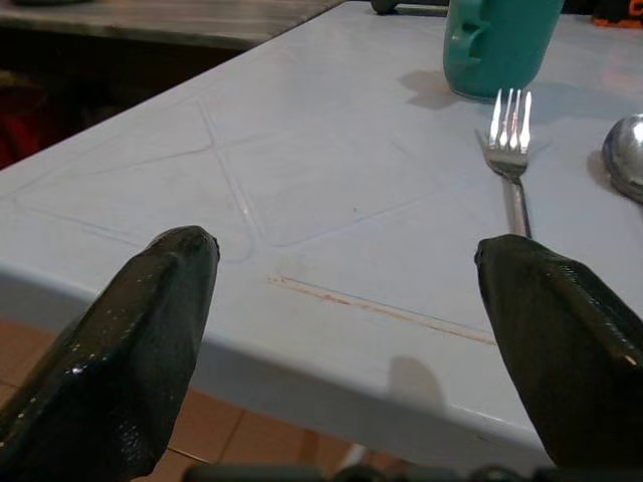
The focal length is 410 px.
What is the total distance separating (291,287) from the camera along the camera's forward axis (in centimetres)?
16.1

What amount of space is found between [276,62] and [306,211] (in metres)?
0.27

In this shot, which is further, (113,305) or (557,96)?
(557,96)

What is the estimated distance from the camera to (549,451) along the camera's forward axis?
0.07 m

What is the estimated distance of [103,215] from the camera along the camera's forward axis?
19.6 centimetres

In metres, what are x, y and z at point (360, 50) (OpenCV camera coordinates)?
(0.042, -0.206, 0.451)

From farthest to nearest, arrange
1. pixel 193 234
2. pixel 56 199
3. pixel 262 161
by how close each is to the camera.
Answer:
pixel 262 161 → pixel 56 199 → pixel 193 234

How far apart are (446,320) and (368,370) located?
0.04 m

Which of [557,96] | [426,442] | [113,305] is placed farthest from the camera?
[557,96]

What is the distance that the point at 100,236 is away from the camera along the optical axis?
0.18 metres

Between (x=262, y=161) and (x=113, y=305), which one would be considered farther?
(x=262, y=161)

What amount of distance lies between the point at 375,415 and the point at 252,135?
0.20 meters

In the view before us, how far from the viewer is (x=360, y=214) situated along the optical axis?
0.657ft

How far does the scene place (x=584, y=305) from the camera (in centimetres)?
6.6

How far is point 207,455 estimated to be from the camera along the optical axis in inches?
32.16

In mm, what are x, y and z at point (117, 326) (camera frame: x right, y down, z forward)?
(-31, 14, 61)

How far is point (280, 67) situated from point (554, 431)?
1.277ft

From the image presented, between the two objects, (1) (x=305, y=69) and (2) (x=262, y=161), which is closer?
(2) (x=262, y=161)

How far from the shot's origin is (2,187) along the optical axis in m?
0.21

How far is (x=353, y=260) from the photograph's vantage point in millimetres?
174

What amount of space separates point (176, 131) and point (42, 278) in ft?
0.47

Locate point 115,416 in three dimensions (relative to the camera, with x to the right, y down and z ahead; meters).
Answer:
(-0.030, 0.026, 0.059)

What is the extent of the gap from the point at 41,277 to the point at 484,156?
237mm
